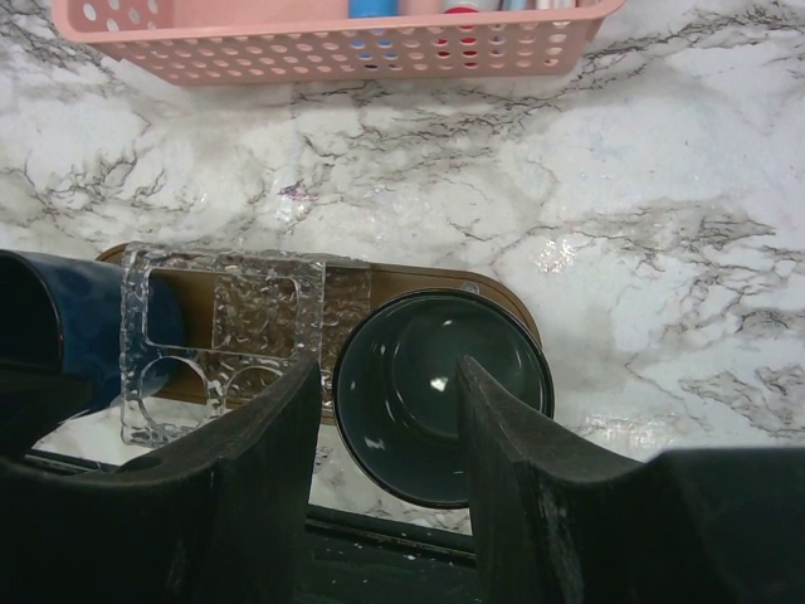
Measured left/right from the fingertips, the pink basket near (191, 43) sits 11 cm left.
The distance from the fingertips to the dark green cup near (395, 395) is 10 cm.
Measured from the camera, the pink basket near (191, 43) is 26 cm away.
